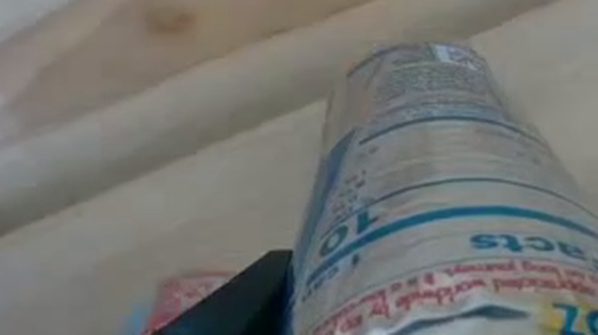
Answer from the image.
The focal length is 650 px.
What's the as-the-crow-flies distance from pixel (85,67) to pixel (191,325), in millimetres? ~194 millimetres
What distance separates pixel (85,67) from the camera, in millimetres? About 253 millimetres.
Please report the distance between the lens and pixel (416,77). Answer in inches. Its depth is about 5.4 inches.
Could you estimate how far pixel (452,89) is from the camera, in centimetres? Roughly 12.9 centimetres.
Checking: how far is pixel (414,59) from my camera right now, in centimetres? The depth is 15.5 centimetres.
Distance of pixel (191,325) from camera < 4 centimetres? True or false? false
